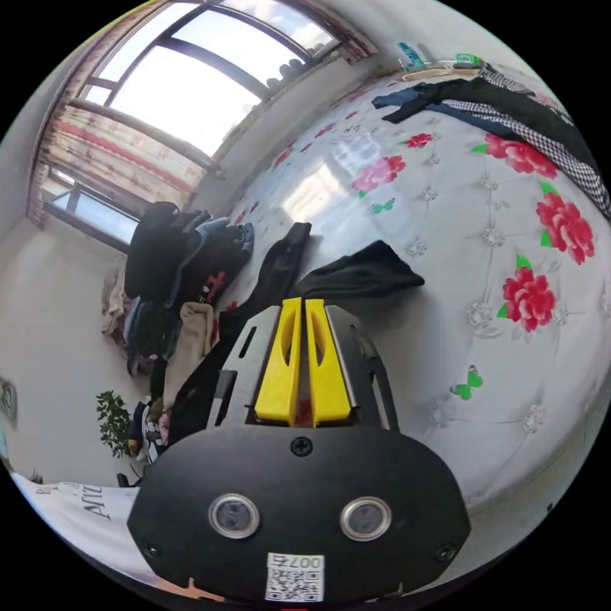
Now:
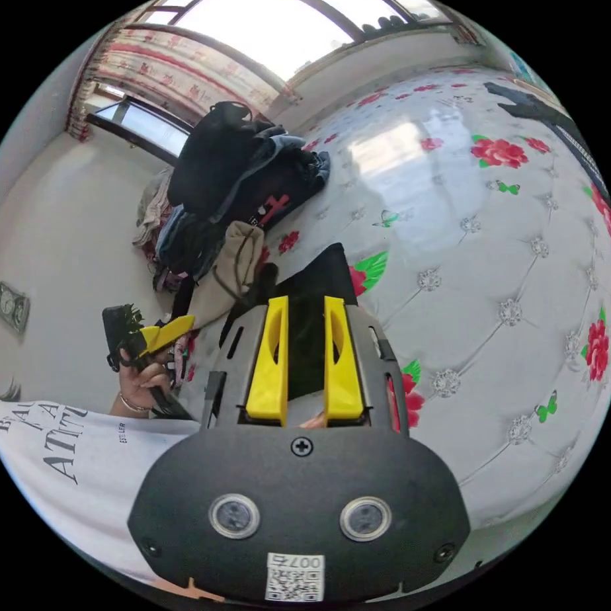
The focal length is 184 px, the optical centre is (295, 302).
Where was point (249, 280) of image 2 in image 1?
[207, 351]
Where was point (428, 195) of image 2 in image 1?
[319, 244]
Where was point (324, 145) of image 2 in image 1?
[250, 214]
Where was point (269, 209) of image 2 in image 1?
[211, 286]
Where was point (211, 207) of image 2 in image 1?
[163, 294]
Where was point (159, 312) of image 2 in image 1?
[138, 395]
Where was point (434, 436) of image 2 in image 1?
hidden
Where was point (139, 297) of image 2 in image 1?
[117, 384]
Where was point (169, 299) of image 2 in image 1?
[146, 381]
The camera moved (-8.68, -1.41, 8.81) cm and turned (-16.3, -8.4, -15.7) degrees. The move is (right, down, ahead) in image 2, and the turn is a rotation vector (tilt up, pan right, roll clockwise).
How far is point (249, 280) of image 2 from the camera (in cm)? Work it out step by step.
In image 1: (207, 351)
Lens distortion: too large to triangulate
Estimated depth: about 56.9 cm
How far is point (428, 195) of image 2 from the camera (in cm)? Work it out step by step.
In image 1: (319, 244)
Lens distortion: too large to triangulate
Estimated depth: about 25.5 cm
